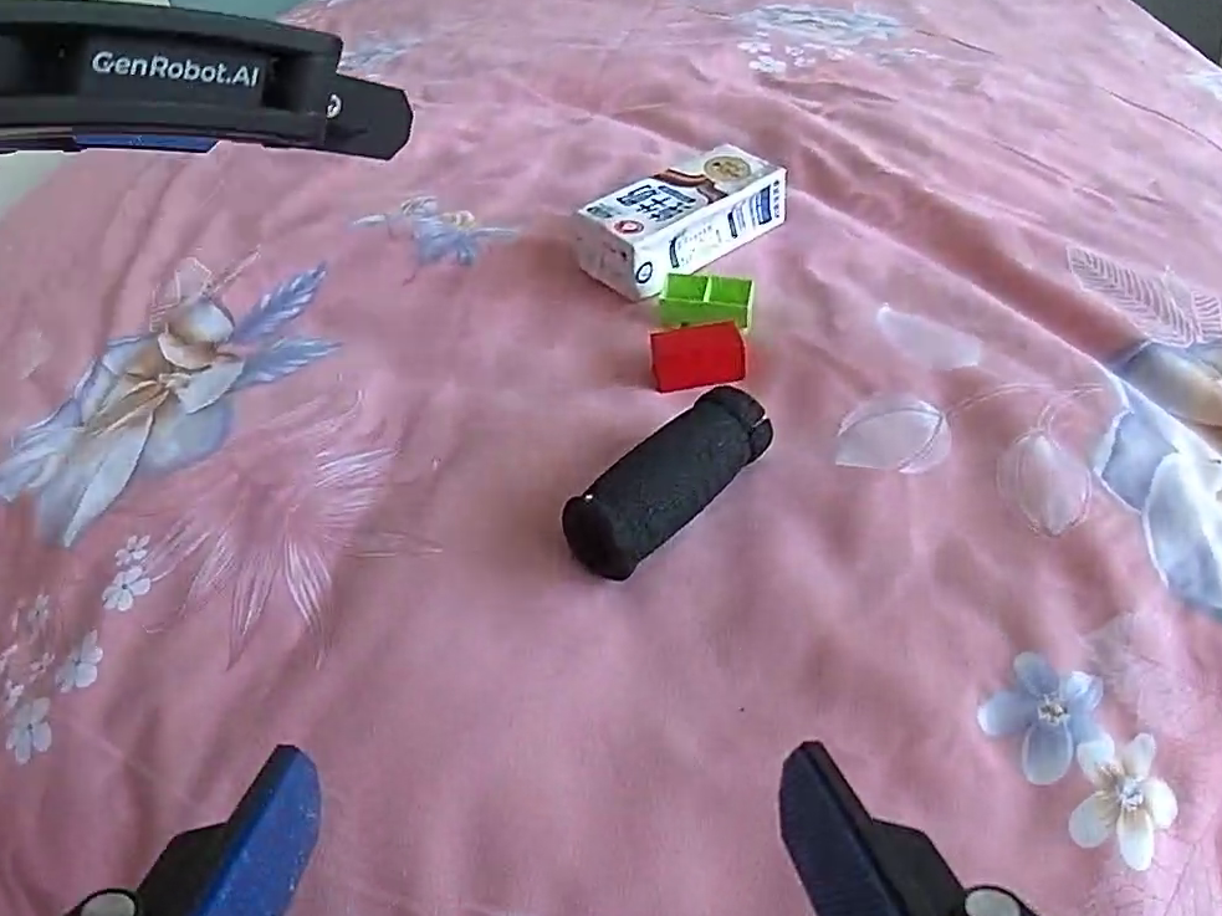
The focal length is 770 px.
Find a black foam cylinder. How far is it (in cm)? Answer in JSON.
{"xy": [675, 474], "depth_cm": 26.1}
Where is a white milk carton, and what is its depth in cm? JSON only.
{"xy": [689, 215], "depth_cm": 35.5}
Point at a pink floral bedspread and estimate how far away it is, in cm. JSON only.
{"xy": [1138, 541], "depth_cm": 22.8}
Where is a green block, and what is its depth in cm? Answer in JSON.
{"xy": [695, 300], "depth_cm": 35.7}
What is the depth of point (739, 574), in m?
0.261
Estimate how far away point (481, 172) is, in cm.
49.7
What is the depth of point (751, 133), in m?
0.480
